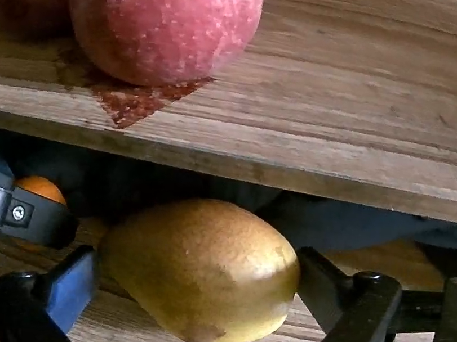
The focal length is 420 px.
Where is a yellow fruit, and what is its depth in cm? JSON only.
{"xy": [206, 268], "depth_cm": 11.5}
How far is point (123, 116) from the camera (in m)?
0.146
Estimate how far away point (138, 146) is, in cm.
14.3
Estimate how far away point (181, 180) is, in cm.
16.0
